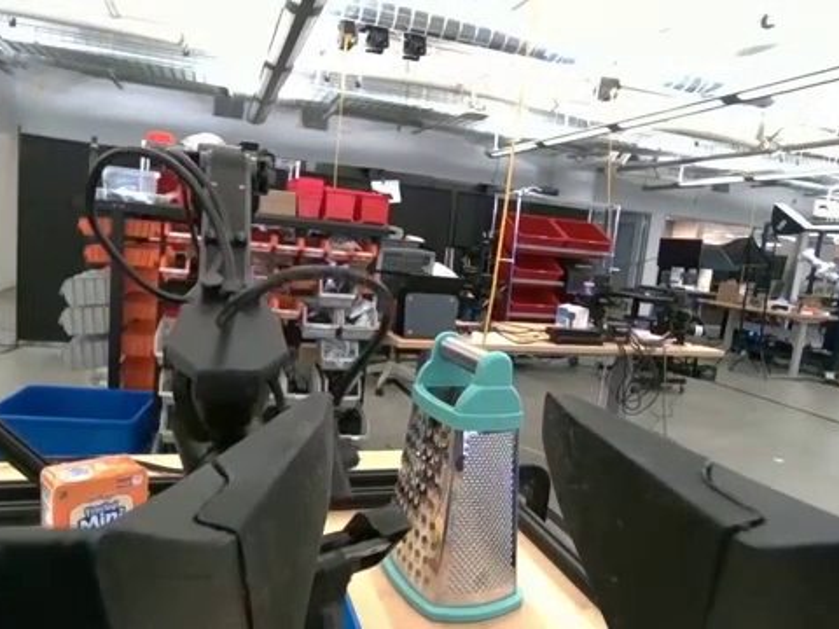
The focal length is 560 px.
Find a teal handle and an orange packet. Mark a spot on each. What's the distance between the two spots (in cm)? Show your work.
Teal handle: pixel (486, 411), depth: about 50.2 cm
Orange packet: pixel (97, 488), depth: about 46.0 cm
Offset across the image: about 33.3 cm
Depth offset = 50.2 - 46.0 = 4.2 cm
Distance = sqrt(offset across the image^2 + depth offset^2) = sqrt(33.3^2 + 4.2^2) = 33.6 cm
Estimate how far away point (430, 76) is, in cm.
490.8
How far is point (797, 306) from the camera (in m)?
5.312
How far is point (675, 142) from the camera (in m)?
5.566
